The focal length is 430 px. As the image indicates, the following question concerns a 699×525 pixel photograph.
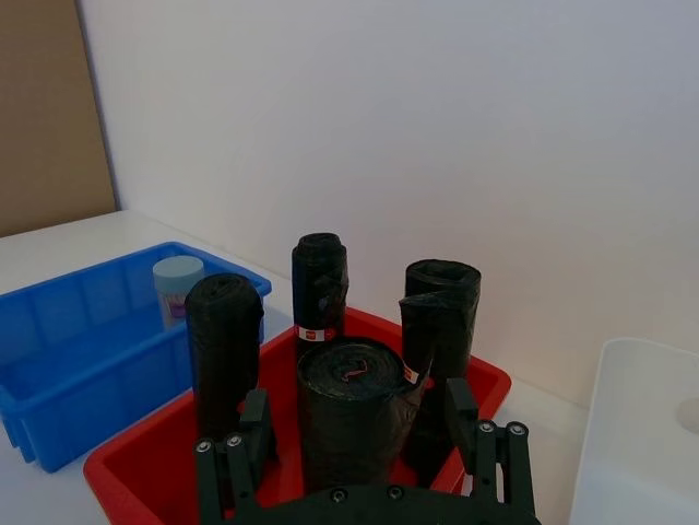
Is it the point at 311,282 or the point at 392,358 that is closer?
the point at 392,358

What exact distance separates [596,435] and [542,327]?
0.110 m

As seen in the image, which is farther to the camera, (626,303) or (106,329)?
(106,329)

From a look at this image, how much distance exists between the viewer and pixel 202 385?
249mm

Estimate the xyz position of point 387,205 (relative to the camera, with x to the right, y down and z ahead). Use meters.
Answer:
(0.043, -0.063, 0.465)

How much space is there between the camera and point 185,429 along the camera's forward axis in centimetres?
28.9

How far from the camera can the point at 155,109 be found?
666 mm

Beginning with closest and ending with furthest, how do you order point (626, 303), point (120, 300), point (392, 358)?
point (392, 358), point (626, 303), point (120, 300)

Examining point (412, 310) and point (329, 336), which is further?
point (329, 336)

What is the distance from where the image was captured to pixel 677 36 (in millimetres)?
283

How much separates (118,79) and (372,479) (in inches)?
29.73

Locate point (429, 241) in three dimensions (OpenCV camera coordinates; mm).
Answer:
(85, -23, 448)

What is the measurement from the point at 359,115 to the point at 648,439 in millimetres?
377

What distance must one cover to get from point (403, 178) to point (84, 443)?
36.2cm

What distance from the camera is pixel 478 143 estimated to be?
0.385 m

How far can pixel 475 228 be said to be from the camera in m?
0.412

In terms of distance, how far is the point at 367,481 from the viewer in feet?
0.621

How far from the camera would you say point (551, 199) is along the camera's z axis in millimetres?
362

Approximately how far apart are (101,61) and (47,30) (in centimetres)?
7.8

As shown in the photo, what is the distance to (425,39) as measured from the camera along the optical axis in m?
0.385

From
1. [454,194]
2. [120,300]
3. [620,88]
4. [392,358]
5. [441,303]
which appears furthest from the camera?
[120,300]

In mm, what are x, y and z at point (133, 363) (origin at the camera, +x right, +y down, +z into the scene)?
(-169, 80, 338)

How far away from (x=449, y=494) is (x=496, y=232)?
0.323 meters
